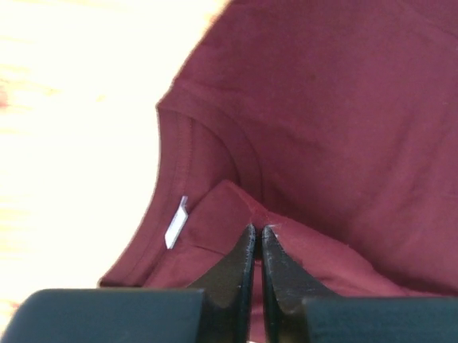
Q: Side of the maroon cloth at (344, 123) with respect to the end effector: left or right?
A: In this image, the maroon cloth at (344, 123) sits on the gripper's right.
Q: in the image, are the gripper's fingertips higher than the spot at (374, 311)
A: Yes.
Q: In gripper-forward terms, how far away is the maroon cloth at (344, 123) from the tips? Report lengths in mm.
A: The maroon cloth at (344, 123) lies ahead of the gripper tips, along the gripper axis, by 132 mm.
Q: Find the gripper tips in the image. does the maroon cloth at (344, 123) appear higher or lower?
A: The maroon cloth at (344, 123) is higher in the image.
